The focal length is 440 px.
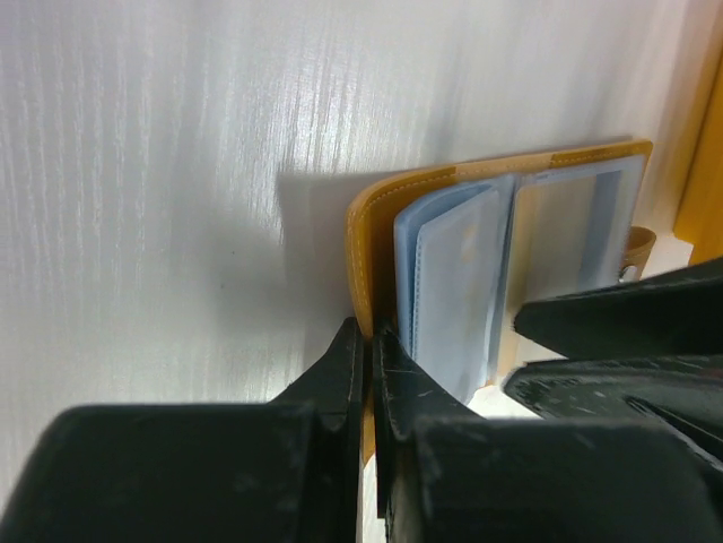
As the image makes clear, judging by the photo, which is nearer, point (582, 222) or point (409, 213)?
point (409, 213)

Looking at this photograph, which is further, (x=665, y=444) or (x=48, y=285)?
(x=48, y=285)

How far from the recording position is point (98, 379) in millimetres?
115

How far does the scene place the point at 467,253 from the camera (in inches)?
5.72

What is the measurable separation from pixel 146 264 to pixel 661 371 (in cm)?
14.1

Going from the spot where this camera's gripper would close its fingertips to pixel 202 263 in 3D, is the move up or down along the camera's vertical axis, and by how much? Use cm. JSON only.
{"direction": "up", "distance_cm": 2.2}

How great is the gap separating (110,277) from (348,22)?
8.7cm

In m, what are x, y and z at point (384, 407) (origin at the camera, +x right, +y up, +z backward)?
(0.003, -0.023, -0.076)

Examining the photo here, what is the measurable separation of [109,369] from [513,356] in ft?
0.50

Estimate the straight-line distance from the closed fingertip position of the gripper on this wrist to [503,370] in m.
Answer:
0.07

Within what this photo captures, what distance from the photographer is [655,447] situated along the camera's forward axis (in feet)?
0.10

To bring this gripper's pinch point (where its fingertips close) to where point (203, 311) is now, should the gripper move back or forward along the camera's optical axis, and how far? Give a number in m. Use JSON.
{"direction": "back", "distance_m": 0.027}

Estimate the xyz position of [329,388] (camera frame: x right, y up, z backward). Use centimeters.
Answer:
(-0.7, -2.3, -8.6)

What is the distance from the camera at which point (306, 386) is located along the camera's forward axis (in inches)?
3.46

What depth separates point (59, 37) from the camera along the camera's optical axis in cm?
8.5

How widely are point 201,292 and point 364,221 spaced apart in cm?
4.8

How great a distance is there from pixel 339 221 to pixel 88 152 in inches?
2.56

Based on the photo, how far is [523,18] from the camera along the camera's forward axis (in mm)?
135

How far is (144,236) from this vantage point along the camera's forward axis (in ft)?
0.35

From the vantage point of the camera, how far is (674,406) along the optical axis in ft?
0.40

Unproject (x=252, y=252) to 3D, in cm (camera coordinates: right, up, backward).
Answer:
(-3.2, 0.5, -12.2)

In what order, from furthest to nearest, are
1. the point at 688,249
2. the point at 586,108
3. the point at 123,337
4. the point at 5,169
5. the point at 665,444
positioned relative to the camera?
the point at 688,249 > the point at 586,108 > the point at 123,337 > the point at 5,169 > the point at 665,444

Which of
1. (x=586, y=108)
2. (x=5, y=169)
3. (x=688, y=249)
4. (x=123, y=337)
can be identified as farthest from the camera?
(x=688, y=249)

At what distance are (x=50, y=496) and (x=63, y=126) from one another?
0.09 m

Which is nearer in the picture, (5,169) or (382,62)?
(5,169)

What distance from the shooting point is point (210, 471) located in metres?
0.03

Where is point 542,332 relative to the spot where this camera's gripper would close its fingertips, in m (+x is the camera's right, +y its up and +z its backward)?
(0.068, -0.004, -0.024)
